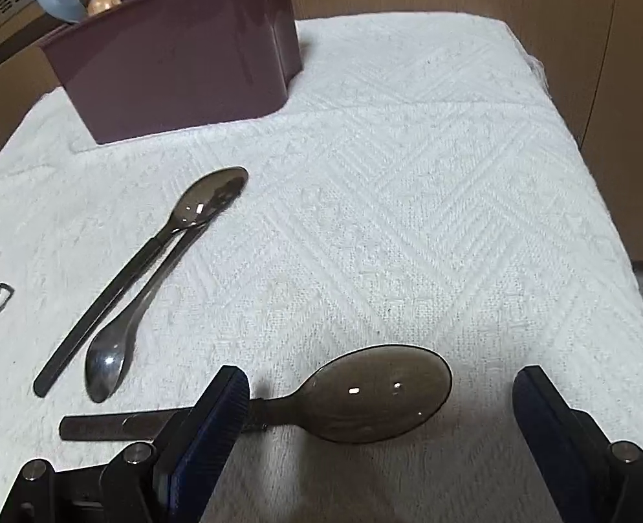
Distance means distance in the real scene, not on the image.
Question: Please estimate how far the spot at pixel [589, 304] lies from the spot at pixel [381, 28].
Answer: The estimated distance from the spot at pixel [381, 28] to the spot at pixel [589, 304] is 28.8 centimetres.

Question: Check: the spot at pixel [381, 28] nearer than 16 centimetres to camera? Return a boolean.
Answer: false

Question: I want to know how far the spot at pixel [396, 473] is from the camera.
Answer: The spot at pixel [396, 473] has a depth from the camera of 11.3 centimetres.

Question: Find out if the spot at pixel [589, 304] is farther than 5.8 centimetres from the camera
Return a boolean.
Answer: true

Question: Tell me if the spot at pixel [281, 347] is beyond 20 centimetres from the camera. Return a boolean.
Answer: false

